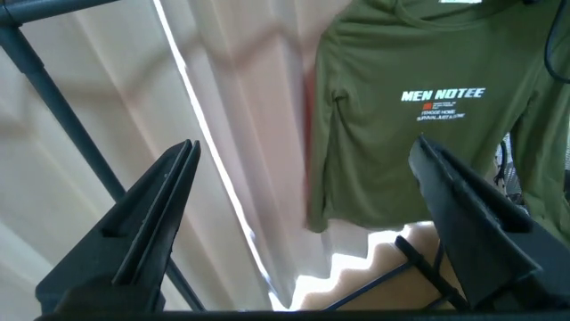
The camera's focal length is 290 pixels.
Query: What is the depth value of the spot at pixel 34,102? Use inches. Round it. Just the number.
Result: 17
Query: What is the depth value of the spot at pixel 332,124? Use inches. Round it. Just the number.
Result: 26
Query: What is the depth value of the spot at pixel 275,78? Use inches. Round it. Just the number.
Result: 23
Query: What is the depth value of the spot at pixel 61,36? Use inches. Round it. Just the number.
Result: 17
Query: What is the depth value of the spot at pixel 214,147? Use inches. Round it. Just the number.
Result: 23
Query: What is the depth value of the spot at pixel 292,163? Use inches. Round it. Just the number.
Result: 28
